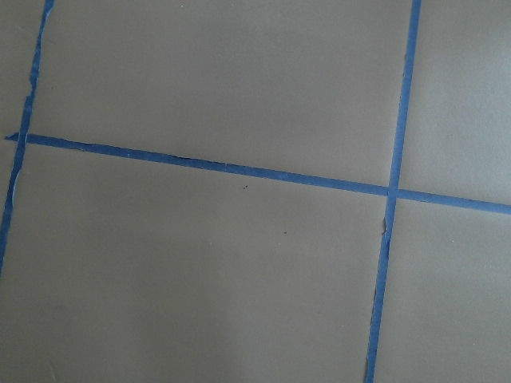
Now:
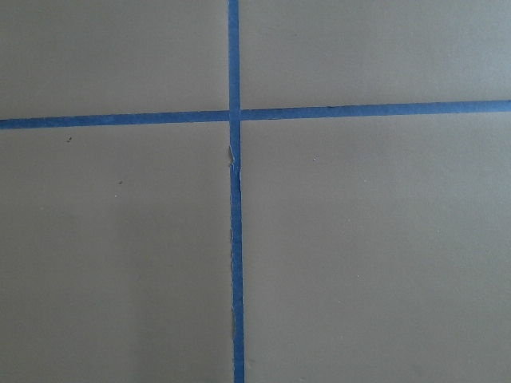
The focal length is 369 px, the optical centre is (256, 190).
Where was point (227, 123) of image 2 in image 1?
[385, 198]
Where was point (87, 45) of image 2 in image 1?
[274, 108]
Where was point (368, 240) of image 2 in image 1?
[486, 316]
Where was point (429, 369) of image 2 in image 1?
out of view
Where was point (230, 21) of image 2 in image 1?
[400, 113]
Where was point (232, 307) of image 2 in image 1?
[366, 357]
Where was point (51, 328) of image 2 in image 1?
[200, 353]
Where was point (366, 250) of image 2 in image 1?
[483, 323]
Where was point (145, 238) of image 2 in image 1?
[300, 285]
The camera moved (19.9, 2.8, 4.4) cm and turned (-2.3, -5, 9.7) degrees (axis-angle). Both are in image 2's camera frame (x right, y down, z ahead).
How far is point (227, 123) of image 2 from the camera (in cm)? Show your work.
In image 1: (385, 198)
Lens distortion: small
With the camera's turn undone = (385, 198) rotated by (2.3, 5, -9.7) degrees = (421, 158)
Disparity in x = 421 - 227 = 194 px
Pixels from centre = 421 - 256 = 165 px
Depth = (focal length * move right - pixels from centre * move ahead) / disparity = (369 * 19.9 - 165 * 4.4) / 194 = (7343.1 - 726) / 194 = 6617.1 / 194 = 34.1 cm
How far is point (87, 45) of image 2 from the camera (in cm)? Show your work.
In image 1: (274, 108)
Lens distortion: small
With the camera's turn undone = (274, 108) rotated by (2.3, 5, -9.7) degrees = (291, 87)
Disparity in x = 291 - 87 = 204 px
Pixels from centre = 291 - 256 = 35 px
Depth = (focal length * move right - pixels from centre * move ahead) / disparity = (369 * 19.9 - 35 * 4.4) / 204 = (7343.1 - 154) / 204 = 7189.1 / 204 = 35.2 cm
